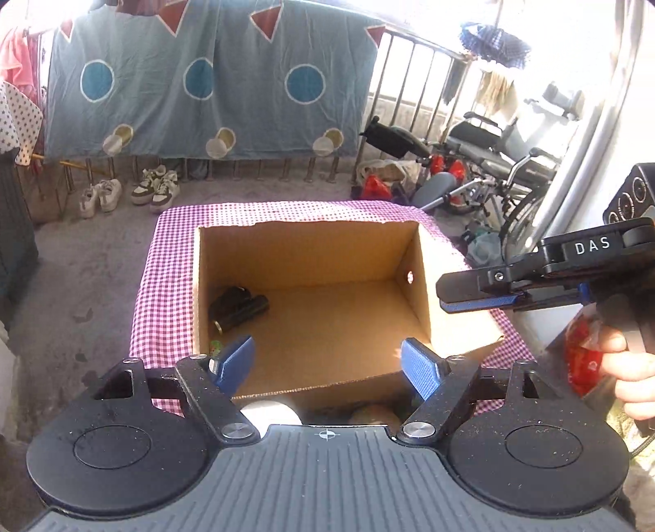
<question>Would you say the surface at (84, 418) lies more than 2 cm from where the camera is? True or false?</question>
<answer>true</answer>
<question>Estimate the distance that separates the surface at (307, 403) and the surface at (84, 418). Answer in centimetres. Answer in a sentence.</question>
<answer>The segment joining the surface at (307, 403) and the surface at (84, 418) has a length of 20.0 cm.</answer>
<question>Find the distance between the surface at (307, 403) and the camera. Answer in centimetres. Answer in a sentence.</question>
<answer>Along the camera's viewing axis, the surface at (307, 403) is 23.2 cm out.</answer>
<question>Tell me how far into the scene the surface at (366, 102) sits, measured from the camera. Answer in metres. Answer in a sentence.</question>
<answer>The surface at (366, 102) sits 1.436 m from the camera.</answer>
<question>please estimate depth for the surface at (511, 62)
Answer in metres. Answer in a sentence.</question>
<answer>The distance between the lens and the surface at (511, 62) is 1.055 m.</answer>
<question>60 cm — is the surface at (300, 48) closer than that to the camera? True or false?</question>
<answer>false</answer>
